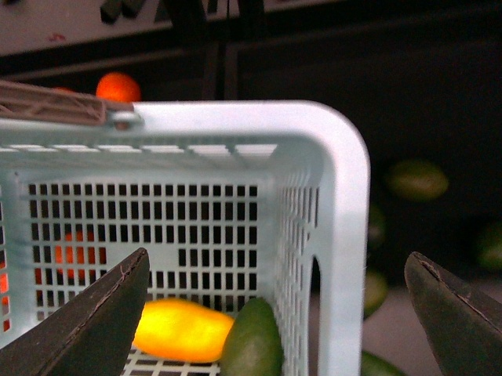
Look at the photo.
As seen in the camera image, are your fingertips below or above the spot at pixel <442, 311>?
Above.
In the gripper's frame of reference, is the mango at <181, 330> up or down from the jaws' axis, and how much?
Down: 21.6 centimeters.
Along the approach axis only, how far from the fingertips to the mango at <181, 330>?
13.1 centimeters.
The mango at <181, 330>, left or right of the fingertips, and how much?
Left: 8.0 centimeters.
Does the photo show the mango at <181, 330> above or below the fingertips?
Below.
